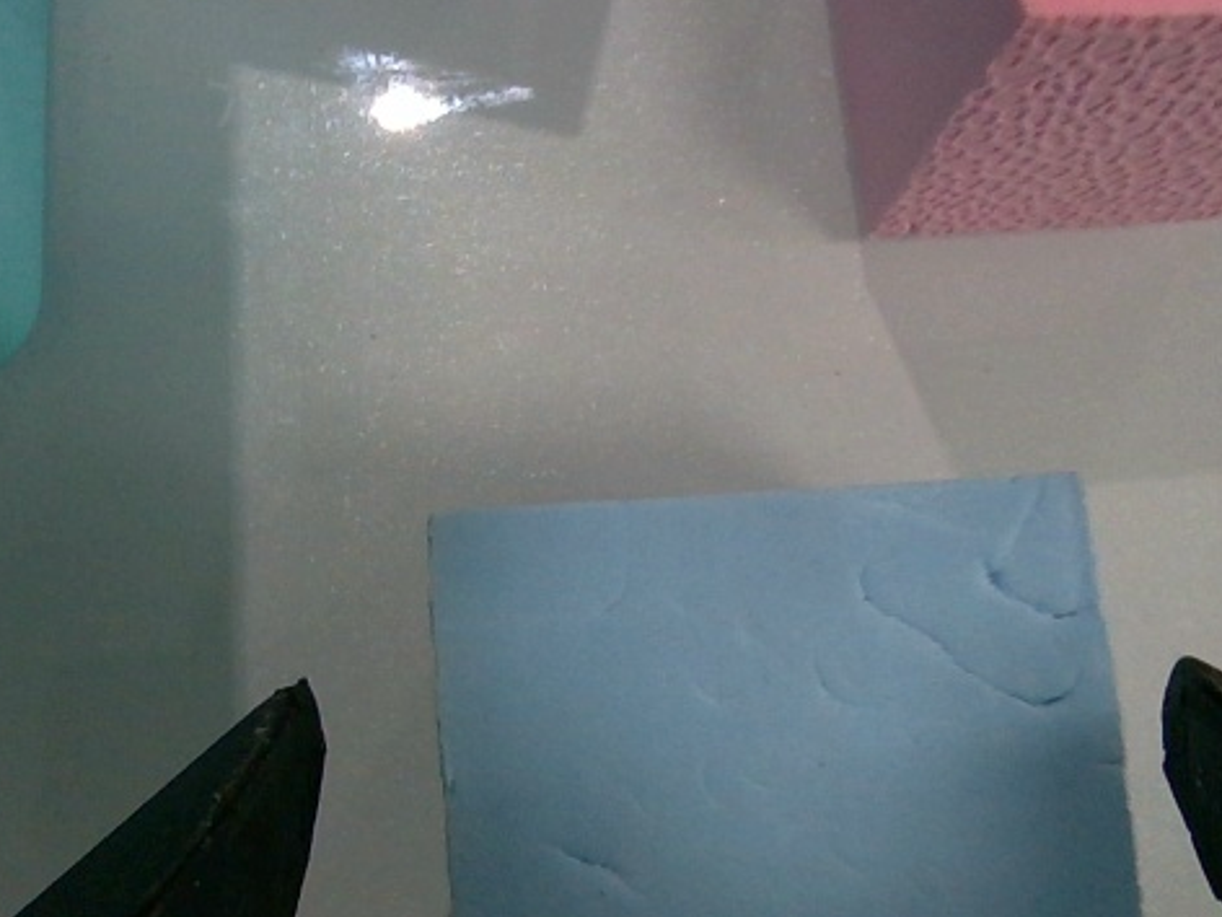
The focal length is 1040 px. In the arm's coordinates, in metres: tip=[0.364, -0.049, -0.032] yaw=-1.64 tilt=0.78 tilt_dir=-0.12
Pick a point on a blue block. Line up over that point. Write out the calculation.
Blue block: at (785, 747)
Going straight down, the gripper lands at: (710, 670)
Offset right in the picture ≈ 0.004 m
Offset up in the picture ≈ -0.007 m
Picture right, in the arm's axes = (cos(yaw), sin(yaw)) = (cos(-1.64), sin(-1.64)) = (-0.069, -0.998)
Picture up, in the arm's axes = (-sin(yaw), cos(yaw)) = (0.998, -0.069)
Move = offset right · picture right + offset up · picture up = 0.004 · (-0.069, -0.998) + (-0.007) · (0.998, -0.069) = (-0.007, -0.004) m
Goal = tip + move = (0.364, -0.049) + (-0.007, -0.004) = (0.357, -0.053) m
Length of the move = √((-0.007)² + (-0.004)²) = 0.008 m
Already lined up (within 0.02 m)? 0.008 < 0.02, so yes
